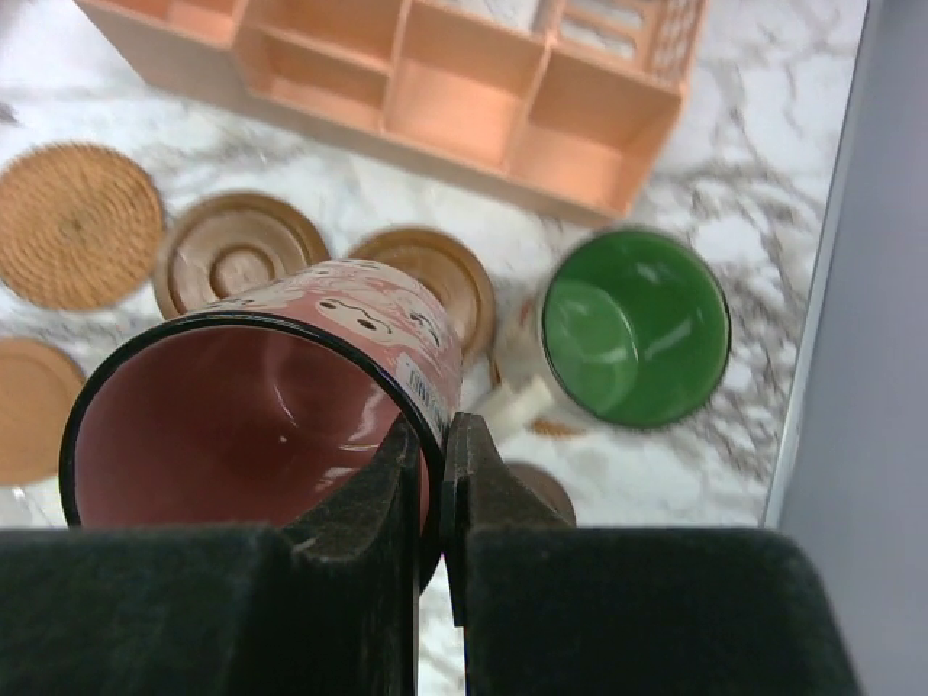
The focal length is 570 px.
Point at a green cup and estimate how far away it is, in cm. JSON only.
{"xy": [634, 326], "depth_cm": 38.3}
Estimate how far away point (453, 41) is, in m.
0.333
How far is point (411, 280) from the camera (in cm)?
19.8
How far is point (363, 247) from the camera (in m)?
0.372
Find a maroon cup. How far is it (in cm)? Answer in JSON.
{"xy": [261, 392], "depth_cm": 19.2}
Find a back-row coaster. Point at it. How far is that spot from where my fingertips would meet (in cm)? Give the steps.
Where the fingertips would meet: pixel (440, 420), depth ≈ 14.9 cm
Back-row coaster: pixel (428, 268), depth ≈ 37.7 cm
Ahead = object depth - fingertip depth = 37.7 - 14.9 = 22.8 cm
Right of the fingertips ≈ -1.8 cm
Down from the fingertips ≈ -7.2 cm
Total distance = √(ahead² + right² + down²) = √(22.8² + (-1.8)² + (-7.2)²) = 24.0 cm
